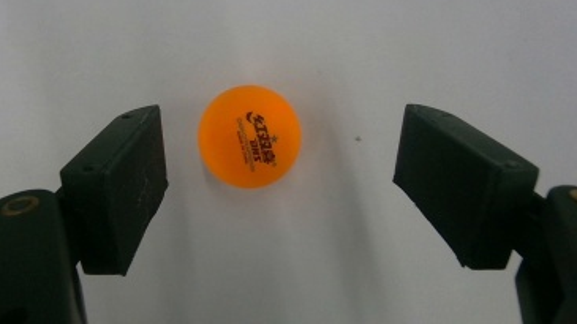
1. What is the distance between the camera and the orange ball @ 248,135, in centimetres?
It's about 11.7 centimetres away.
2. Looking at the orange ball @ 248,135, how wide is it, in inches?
That'd be about 1.5 inches.
